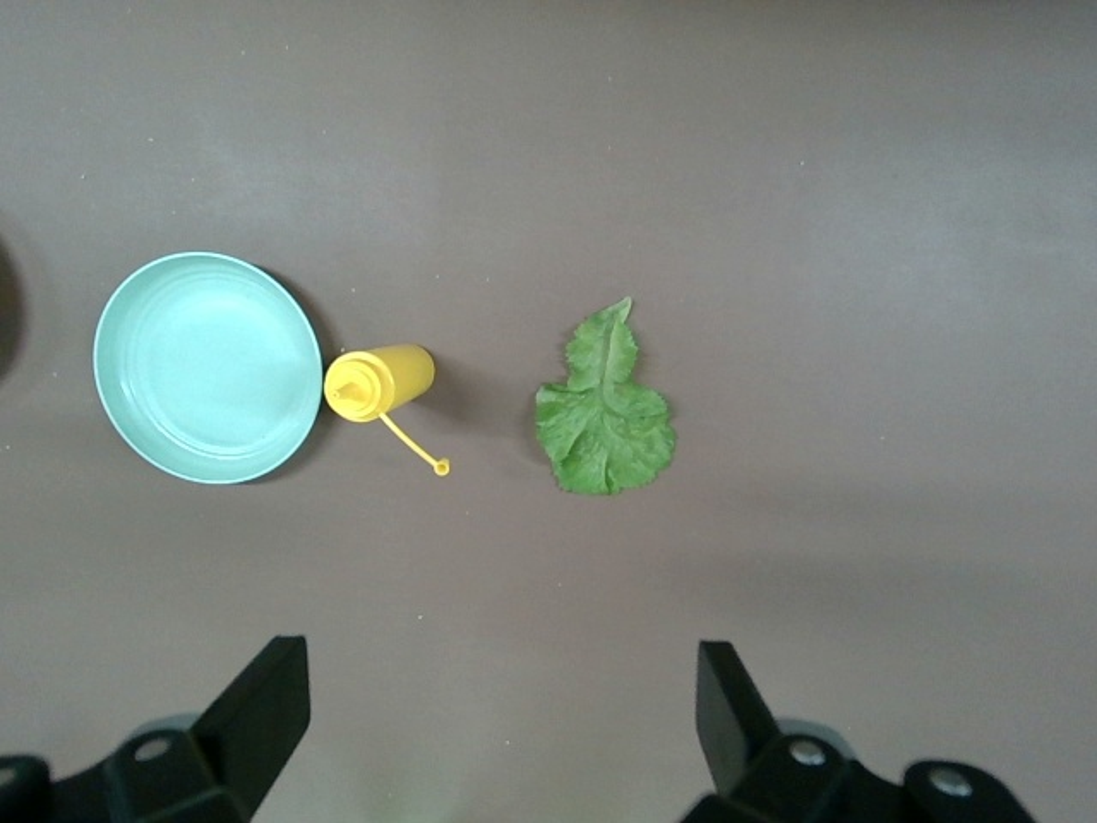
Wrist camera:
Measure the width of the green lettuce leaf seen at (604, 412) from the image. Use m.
around 0.102 m
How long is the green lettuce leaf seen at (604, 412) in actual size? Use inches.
around 5.6 in
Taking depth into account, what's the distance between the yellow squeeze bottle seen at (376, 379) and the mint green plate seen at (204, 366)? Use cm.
around 24.1 cm
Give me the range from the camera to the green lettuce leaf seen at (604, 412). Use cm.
around 57.1 cm
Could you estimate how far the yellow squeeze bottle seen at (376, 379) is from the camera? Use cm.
around 43.4 cm
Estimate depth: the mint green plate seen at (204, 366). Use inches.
around 22.8 in
